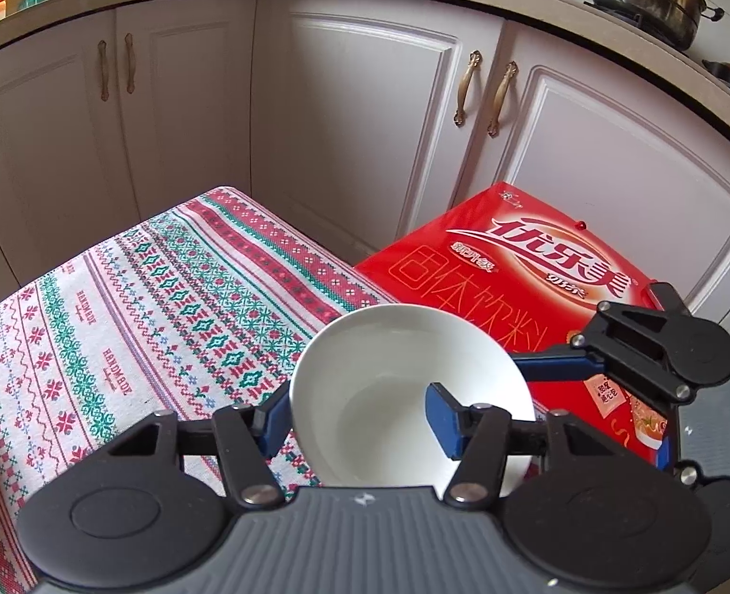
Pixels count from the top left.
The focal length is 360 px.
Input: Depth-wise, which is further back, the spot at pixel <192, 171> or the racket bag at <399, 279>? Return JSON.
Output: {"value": null}
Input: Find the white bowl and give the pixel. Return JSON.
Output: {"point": [391, 356]}
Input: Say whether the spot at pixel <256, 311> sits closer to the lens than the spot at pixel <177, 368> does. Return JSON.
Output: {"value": false}
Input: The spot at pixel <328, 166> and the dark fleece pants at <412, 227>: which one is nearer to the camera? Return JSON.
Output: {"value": null}
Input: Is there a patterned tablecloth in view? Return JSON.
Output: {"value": true}
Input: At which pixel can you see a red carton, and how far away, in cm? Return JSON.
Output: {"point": [535, 272], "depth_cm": 33.2}
